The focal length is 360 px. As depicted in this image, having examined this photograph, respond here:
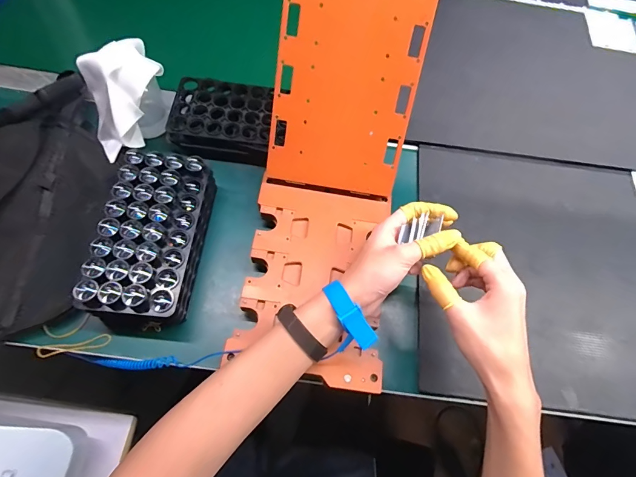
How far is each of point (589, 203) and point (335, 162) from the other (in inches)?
15.80

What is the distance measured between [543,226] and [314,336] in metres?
0.403

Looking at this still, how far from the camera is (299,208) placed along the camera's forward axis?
1.510 ft

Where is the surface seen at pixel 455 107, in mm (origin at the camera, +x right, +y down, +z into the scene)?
(225, -214, 594)

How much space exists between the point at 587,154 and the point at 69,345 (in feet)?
2.495

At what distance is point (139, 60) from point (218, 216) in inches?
8.09

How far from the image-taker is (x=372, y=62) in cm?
40.6

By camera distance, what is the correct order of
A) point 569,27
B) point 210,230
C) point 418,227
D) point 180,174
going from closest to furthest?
1. point 418,227
2. point 180,174
3. point 210,230
4. point 569,27

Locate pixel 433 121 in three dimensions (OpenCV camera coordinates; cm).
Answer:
(18.3, -18.5, 57.8)

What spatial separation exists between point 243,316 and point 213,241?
107mm

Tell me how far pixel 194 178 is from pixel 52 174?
0.182 m

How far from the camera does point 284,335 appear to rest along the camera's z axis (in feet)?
1.125

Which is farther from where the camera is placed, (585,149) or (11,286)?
(585,149)

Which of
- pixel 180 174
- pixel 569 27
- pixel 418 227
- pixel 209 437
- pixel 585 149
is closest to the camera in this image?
pixel 209 437

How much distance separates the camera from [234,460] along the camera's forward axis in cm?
60.1

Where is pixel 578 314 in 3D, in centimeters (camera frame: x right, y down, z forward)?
(34.2, 10.0, 47.9)

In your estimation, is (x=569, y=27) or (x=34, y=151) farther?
(x=569, y=27)

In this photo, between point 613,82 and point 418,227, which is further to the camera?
point 613,82

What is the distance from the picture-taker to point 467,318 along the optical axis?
1.074 ft

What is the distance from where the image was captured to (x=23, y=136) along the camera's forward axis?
468mm

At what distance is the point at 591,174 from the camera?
55.7 cm

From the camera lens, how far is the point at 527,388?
1.025ft

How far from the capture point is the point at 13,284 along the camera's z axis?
16.34 inches
